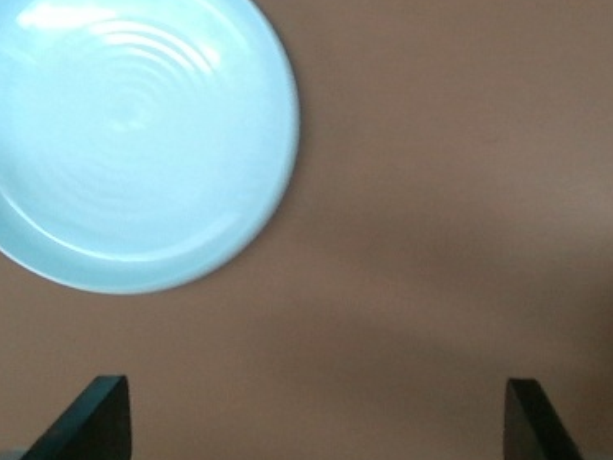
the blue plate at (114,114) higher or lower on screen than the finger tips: higher
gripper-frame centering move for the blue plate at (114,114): left by 12.2cm and up by 7.8cm
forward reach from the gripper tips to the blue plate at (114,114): 18.9cm
